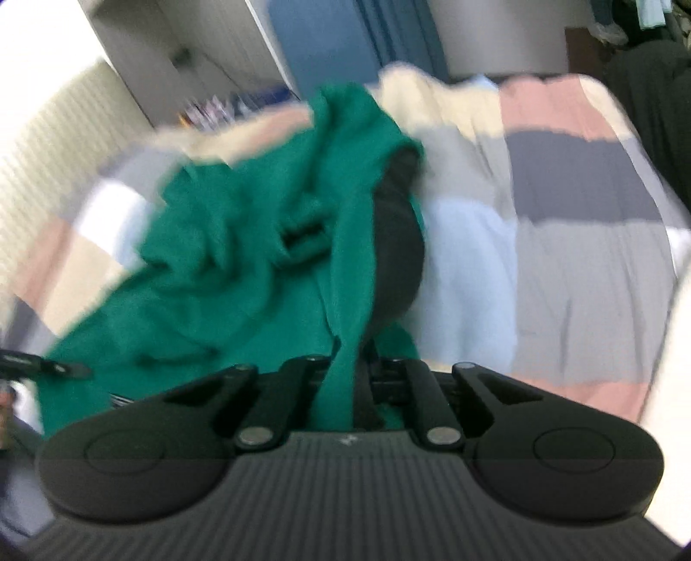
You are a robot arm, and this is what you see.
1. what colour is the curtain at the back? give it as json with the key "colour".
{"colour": "blue"}
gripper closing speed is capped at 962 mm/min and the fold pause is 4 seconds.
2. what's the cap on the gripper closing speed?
the gripper closing speed is capped at 962 mm/min.
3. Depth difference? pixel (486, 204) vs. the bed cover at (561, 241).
1.7 inches
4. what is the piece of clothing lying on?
it's lying on a patchwork-patterned bed cover.
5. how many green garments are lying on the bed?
there is one green garment on the bed.
